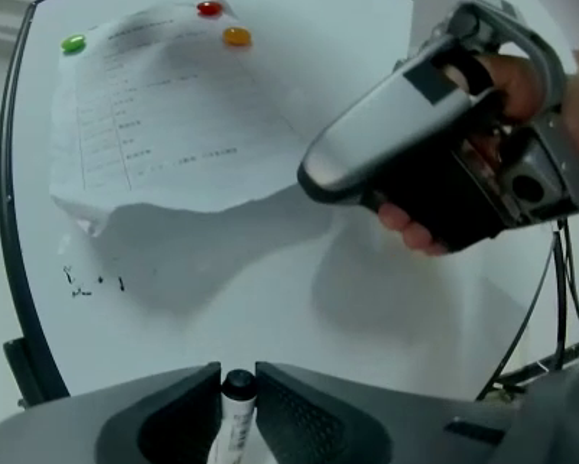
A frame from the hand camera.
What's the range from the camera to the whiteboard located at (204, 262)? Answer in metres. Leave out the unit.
0.138
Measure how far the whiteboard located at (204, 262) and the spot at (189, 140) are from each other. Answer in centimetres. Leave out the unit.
8.6
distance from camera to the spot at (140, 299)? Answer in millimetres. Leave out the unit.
118
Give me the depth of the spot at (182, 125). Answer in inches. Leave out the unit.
5.5
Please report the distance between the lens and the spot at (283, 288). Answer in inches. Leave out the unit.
6.1
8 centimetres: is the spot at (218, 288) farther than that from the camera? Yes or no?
Yes.
